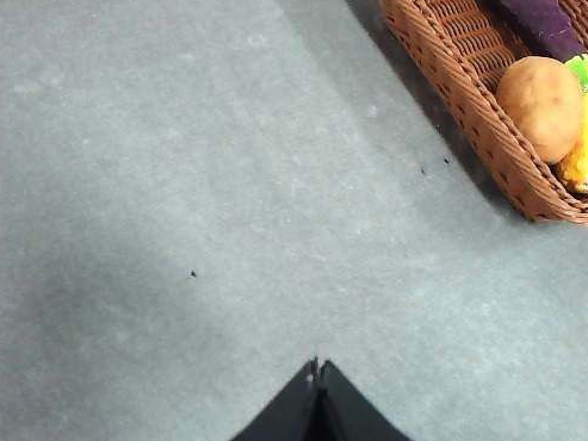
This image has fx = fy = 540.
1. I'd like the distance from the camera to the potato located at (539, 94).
35.6 centimeters
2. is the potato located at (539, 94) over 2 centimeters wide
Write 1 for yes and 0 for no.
1
